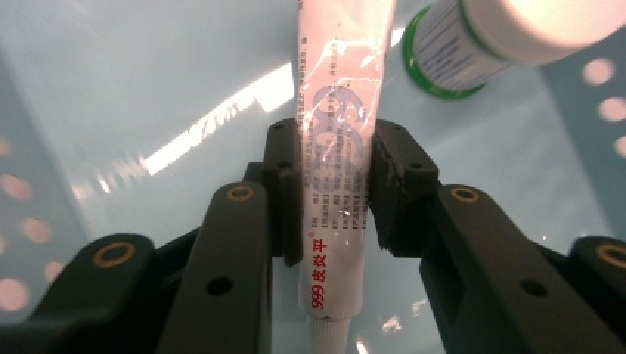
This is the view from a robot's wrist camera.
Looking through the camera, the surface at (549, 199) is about 13.2 centimetres away.
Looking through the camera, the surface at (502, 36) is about 8.1 centimetres away.
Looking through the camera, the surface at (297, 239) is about 8.7 centimetres away.
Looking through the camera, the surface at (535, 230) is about 13.1 centimetres away.
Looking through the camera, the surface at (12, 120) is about 10.6 centimetres away.
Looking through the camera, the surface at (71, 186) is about 11.4 centimetres away.
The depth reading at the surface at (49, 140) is 11.4 centimetres.
